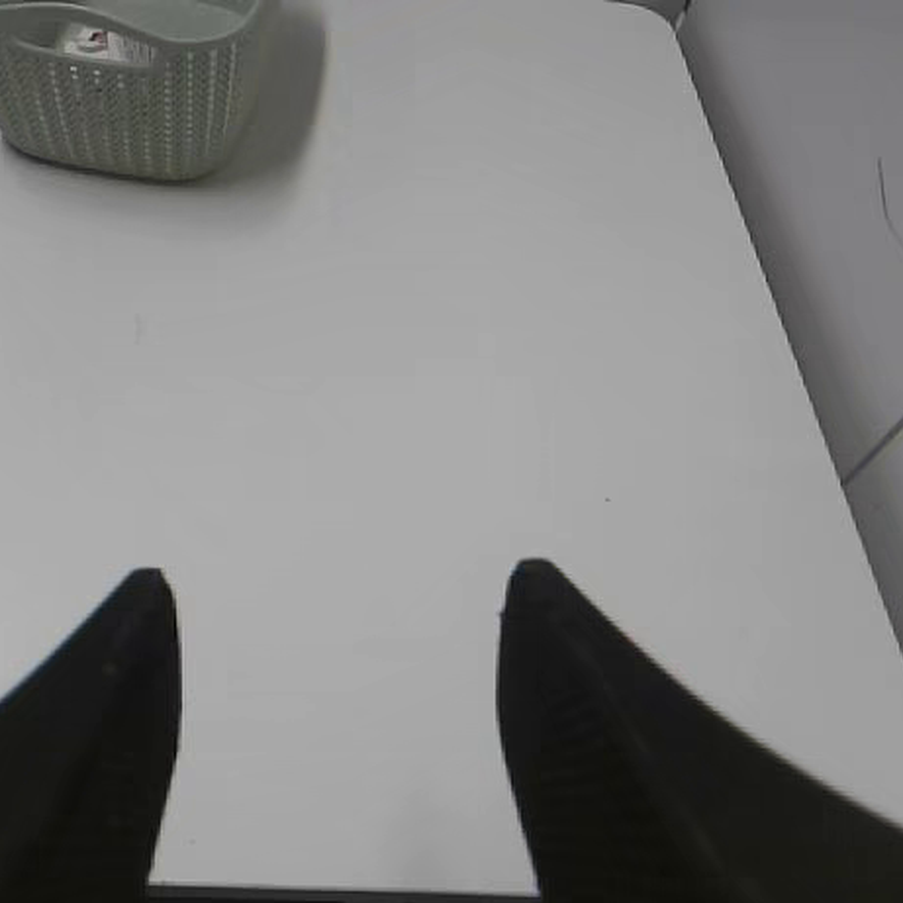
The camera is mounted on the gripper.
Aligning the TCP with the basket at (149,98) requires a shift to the left.
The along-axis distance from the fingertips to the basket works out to 375 millimetres.
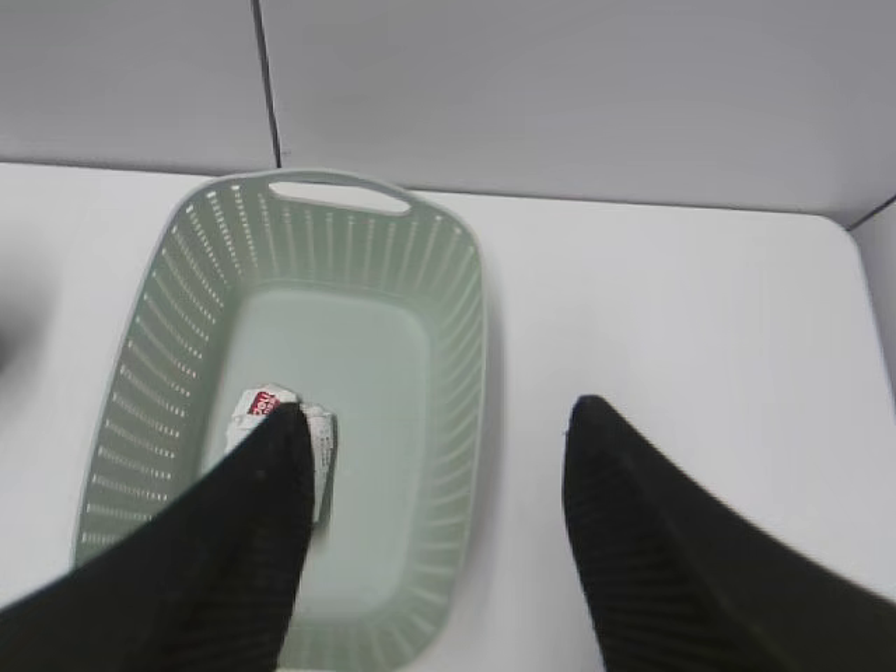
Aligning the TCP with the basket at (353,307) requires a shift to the left.
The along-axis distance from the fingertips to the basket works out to 255 millimetres.
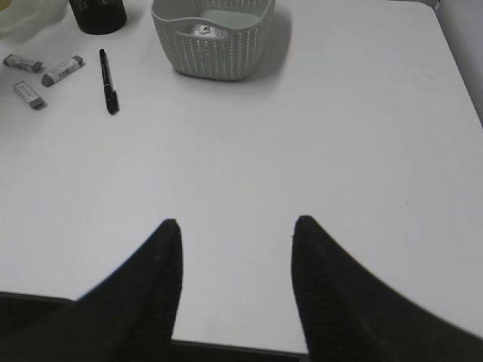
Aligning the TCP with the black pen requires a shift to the left.
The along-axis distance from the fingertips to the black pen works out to 387 millimetres.
